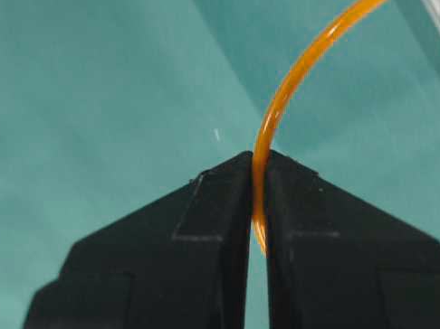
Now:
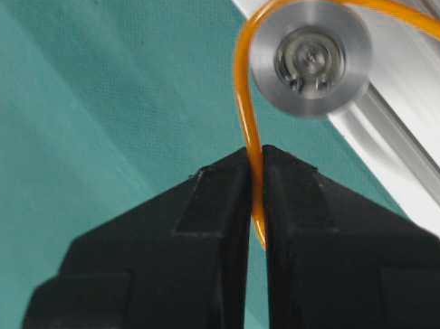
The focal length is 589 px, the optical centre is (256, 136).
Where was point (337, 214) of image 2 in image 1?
on the gripper
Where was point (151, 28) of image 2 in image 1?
out of view
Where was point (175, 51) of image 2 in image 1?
out of view
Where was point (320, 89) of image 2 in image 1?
out of view
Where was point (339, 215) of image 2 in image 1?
on the gripper
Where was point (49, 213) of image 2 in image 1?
out of view
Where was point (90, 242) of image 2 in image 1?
on the gripper
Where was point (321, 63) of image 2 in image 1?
out of view
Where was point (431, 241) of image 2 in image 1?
on the gripper
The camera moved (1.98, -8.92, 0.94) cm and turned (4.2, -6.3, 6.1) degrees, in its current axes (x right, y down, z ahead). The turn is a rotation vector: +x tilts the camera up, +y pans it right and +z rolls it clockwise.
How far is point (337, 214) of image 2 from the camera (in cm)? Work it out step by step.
Match in image 1: it moves with the camera, so can't triangulate
Depth by eye ≈ 9.5 cm
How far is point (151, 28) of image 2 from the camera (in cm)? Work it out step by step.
Match in image 1: out of view, so can't triangulate
Depth by eye ≈ 22.1 cm
